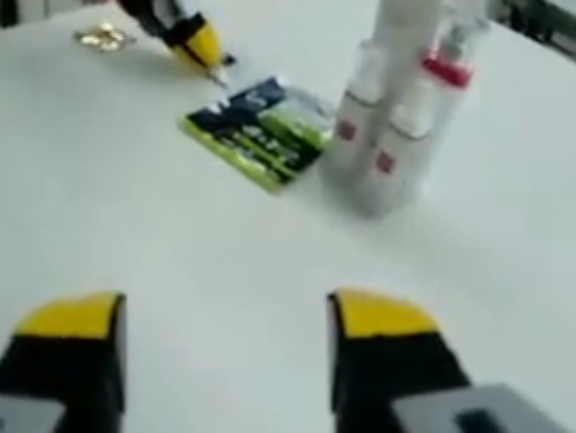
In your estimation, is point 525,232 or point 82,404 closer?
point 82,404

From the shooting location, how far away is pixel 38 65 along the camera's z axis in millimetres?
391

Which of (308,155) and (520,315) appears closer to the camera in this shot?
(520,315)

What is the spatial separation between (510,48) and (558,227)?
0.574 meters

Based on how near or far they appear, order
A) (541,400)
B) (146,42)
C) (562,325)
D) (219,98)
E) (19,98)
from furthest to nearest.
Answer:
(146,42) > (219,98) > (19,98) > (562,325) > (541,400)

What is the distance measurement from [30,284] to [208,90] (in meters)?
0.273

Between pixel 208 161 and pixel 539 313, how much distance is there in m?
0.304

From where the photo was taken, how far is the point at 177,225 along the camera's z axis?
0.298 m

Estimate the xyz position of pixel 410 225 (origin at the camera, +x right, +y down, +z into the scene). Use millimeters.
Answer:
(101, 11, 352)

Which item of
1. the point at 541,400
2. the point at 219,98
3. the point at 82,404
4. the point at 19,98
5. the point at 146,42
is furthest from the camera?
the point at 146,42

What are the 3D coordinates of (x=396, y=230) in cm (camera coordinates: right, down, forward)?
(8.7, 1.3, 34.5)

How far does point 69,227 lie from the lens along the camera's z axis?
271 mm

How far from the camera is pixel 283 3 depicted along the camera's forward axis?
677 mm

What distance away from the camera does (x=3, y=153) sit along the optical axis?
297mm

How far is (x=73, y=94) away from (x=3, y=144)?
97mm

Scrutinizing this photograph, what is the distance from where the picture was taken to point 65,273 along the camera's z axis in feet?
0.809

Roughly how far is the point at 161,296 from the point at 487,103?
20.24 inches

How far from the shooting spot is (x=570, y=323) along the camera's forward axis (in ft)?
1.002

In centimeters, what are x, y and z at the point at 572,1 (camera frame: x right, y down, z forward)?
(177.4, -111.6, 197.5)

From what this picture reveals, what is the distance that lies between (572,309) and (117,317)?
36.6cm

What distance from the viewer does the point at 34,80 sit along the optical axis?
1.223 ft

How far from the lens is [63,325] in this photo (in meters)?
0.093

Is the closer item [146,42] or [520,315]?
[520,315]
